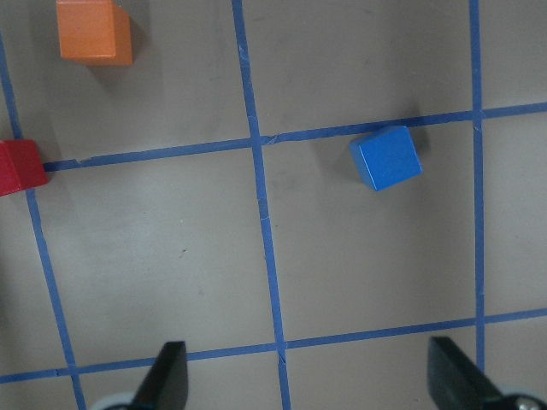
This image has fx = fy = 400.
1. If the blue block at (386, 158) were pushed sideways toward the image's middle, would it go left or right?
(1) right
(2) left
(2)
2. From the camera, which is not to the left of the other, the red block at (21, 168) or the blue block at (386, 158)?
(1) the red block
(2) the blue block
(2)
